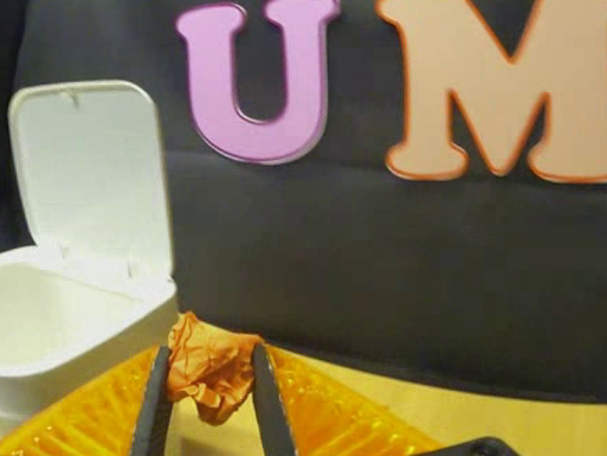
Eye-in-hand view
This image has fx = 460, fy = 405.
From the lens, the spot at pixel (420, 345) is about 63.6 cm away.
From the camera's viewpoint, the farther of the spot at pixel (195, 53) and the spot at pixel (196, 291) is the spot at pixel (196, 291).
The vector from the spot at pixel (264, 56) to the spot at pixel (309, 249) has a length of 32.8 cm.
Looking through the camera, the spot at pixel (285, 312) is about 73.0 cm away.
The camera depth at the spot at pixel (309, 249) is 67.9 cm.
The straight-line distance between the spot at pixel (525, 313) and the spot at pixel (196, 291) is 55.4 cm.
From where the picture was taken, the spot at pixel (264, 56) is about 62.3 cm away.
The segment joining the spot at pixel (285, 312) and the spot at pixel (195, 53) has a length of 49.7 cm.
